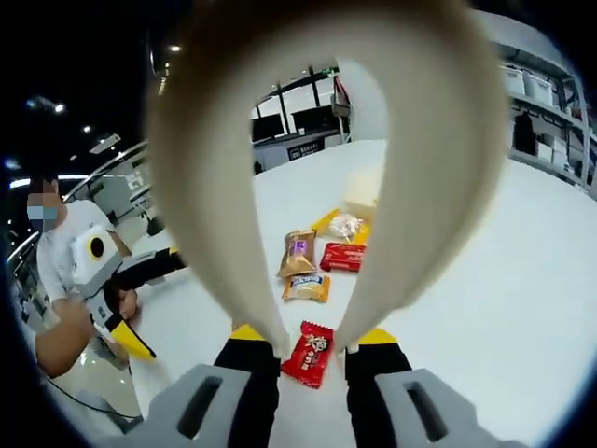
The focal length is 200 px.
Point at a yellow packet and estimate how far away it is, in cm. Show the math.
Pixel: (301, 287)
Opposite edges: (286, 287), (329, 289)
Apparent span = √((329 − 286)² + (289 − 287)²) = 43 px
True span ≈ 3.9 cm
Distance = focal length × true span ÷ apparent span = 200 × 3.9 ÷ 43 = 18.1 cm
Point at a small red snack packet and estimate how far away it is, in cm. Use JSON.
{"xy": [305, 366], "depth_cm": 10.9}
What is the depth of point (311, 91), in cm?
303.3
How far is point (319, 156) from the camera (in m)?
0.719
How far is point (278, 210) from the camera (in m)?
0.346
